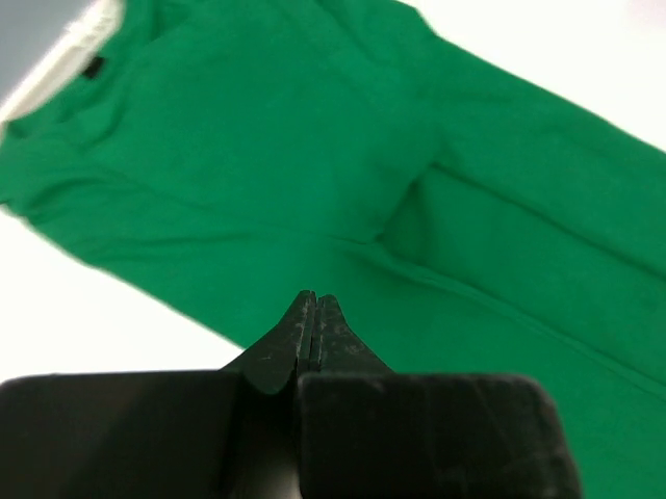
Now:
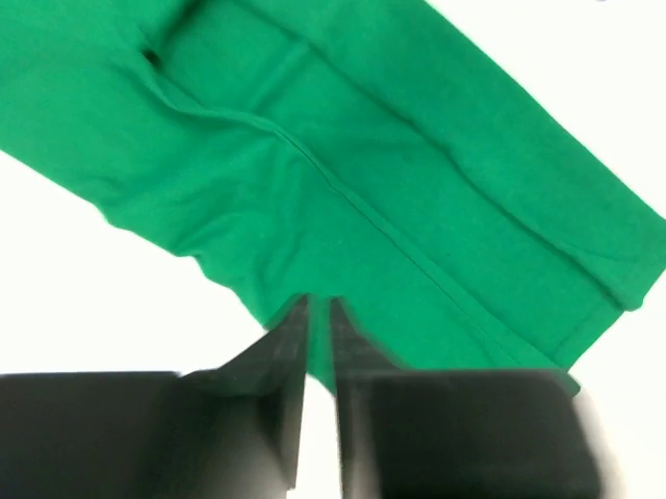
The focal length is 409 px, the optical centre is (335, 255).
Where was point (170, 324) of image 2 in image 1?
out of view
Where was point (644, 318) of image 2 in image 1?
out of view
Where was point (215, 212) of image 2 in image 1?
hidden
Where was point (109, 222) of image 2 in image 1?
hidden
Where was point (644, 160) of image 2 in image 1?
out of view
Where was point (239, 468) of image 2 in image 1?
on the gripper
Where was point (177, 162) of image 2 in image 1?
hidden
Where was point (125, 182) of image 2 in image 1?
hidden
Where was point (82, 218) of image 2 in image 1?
hidden
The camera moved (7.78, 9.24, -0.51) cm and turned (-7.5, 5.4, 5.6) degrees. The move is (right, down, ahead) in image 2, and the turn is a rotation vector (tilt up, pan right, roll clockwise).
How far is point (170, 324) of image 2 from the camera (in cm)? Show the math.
In image 1: out of view, so can't triangulate
Depth ≈ 26.7 cm
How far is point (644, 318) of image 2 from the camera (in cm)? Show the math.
In image 1: out of view, so can't triangulate
Depth ≈ 30.6 cm
